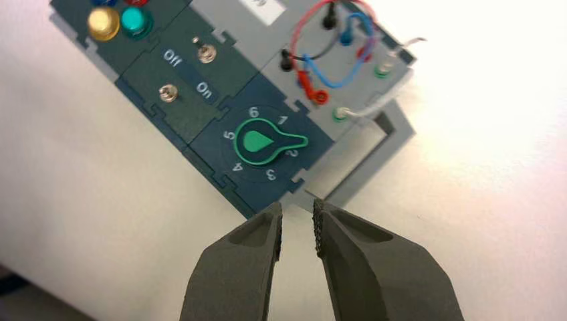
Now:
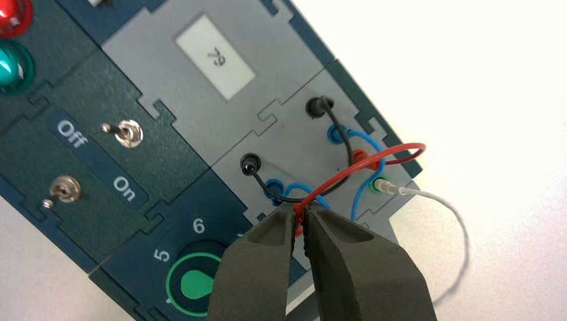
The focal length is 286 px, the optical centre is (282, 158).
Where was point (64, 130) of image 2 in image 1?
[168, 56]
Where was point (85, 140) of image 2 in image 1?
[180, 61]
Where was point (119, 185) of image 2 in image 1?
[201, 88]
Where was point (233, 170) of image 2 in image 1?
[275, 71]
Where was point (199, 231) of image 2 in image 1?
[254, 115]
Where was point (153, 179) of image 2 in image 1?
[222, 82]
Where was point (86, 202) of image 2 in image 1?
[180, 101]
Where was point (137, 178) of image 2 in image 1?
[212, 82]
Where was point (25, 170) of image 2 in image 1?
[145, 83]
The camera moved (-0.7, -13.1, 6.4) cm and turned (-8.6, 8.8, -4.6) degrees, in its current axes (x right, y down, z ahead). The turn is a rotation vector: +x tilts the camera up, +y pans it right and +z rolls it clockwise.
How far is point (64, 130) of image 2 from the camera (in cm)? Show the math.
In image 1: (168, 56)
Lens distortion: small
Without the rotation = (168, 56) rotated by (8.6, -8.8, 4.6) degrees = (114, -19)
Shift in y = -19 − 130 = -149 px
Pixels from centre = -19 − 158 = -177 px
Depth = (focal length × move down − pixels from centre × move ahead) ÷ shift = (286 × (-13.1) − (-177) × 6.4) ÷ (-149) = (-3746.6 − (-1132.8)) ÷ (-149) = -2613.8 ÷ (-149) = 17.5 cm
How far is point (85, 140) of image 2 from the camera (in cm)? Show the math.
In image 1: (180, 61)
Lens distortion: small
Without the rotation = (180, 61) rotated by (8.6, -8.8, 4.6) degrees = (129, -10)
Shift in y = -10 − 140 = -150 px
Pixels from centre = -10 − 158 = -168 px
Depth = (focal length × move down − pixels from centre × move ahead) ÷ shift = (286 × (-13.1) − (-168) × 6.4) ÷ (-150) = (-3746.6 − (-1075.2)) ÷ (-150) = -2671.4 ÷ (-150) = 17.8 cm
